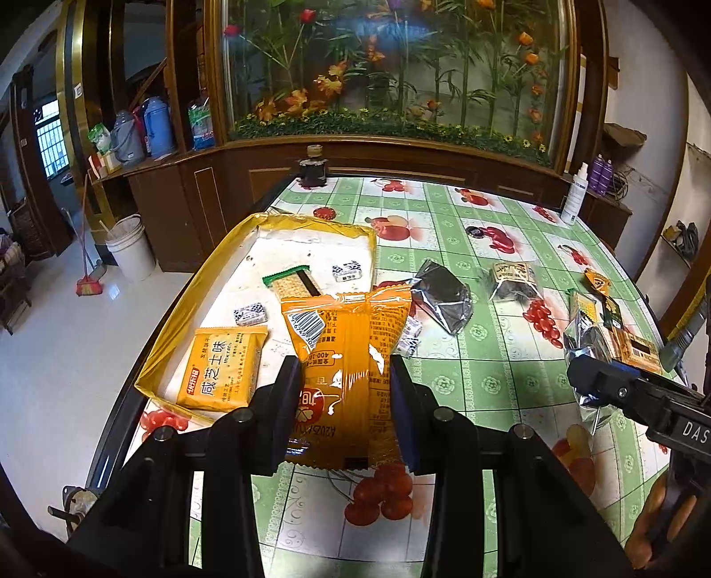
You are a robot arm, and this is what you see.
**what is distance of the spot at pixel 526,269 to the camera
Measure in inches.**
11.7 in.

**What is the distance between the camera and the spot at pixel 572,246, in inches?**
17.3 in.

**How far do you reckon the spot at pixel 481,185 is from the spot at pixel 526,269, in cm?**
112.3 cm.

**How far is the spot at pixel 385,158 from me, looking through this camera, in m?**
1.171 m.

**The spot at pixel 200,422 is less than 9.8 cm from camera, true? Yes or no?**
No.

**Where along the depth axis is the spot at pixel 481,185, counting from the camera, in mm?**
1186 mm.

